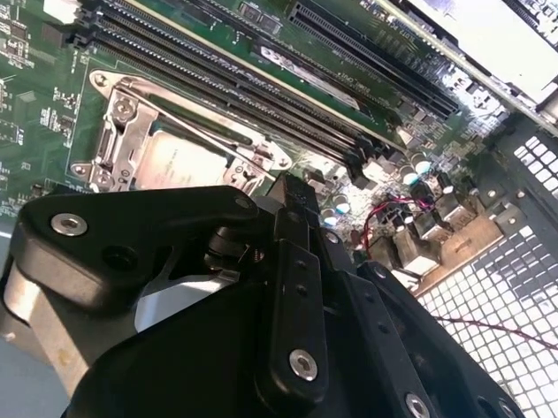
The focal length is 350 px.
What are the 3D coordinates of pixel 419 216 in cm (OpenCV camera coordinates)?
(8.9, 0.5, 22.1)

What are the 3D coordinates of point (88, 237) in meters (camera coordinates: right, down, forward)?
(-0.038, 0.006, 0.070)

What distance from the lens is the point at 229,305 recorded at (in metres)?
0.078

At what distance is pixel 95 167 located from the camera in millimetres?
181

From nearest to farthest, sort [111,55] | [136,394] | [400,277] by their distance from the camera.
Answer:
[136,394] < [111,55] < [400,277]

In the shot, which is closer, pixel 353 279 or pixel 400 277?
pixel 353 279

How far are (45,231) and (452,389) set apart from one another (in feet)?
0.308

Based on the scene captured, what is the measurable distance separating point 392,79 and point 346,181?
0.065 meters

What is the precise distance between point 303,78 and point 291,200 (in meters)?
0.049

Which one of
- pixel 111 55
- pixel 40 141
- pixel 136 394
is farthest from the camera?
pixel 40 141

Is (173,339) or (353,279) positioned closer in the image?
(173,339)

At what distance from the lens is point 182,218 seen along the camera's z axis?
0.090 meters

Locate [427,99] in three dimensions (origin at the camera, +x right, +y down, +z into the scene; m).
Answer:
(0.068, -0.050, 0.159)

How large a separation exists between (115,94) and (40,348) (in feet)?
0.384

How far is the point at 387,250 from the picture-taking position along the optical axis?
0.746 ft

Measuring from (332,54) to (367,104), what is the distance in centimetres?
2.8

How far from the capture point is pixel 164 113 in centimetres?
16.2

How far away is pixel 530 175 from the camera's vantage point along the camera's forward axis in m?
0.166

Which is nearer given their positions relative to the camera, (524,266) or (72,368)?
(72,368)

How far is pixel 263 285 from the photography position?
88mm

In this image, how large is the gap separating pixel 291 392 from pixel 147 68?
0.140 m

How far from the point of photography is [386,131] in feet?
0.498

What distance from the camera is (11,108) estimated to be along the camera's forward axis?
0.161 m
